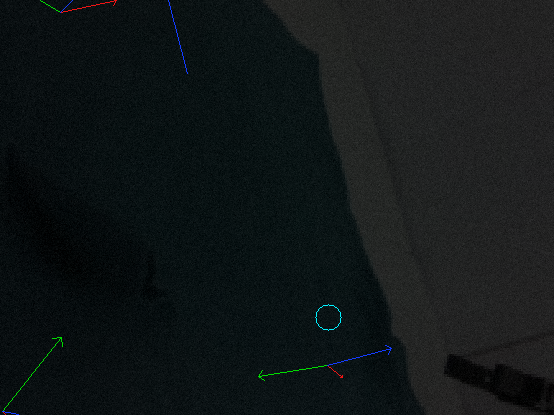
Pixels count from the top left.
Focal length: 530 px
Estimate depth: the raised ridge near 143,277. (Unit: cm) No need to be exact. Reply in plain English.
The distance from the camera to the raised ridge near 143,277 is 25 cm.

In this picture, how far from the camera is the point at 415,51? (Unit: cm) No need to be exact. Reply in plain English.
The z-distance from the camera to the point at 415,51 is 101 cm.

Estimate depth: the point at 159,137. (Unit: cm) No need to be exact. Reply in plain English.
The estimated depth of the point at 159,137 from the camera is 39 cm.

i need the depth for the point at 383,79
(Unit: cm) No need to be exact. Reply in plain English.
The point at 383,79 lies at roughly 103 cm from the camera.

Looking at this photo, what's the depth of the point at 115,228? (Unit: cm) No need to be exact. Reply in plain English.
The estimated depth of the point at 115,228 from the camera is 24 cm.

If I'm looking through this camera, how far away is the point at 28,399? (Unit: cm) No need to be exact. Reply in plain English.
From the lens, the point at 28,399 is about 22 cm away.

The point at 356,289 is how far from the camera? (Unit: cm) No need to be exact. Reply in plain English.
The depth at the point at 356,289 is 59 cm.

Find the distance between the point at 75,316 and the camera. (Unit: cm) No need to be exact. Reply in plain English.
The camera is separated from the point at 75,316 by 26 cm.

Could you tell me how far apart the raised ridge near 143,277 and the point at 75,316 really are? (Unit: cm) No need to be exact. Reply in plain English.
From the raised ridge near 143,277 to the point at 75,316 it is 4 cm.

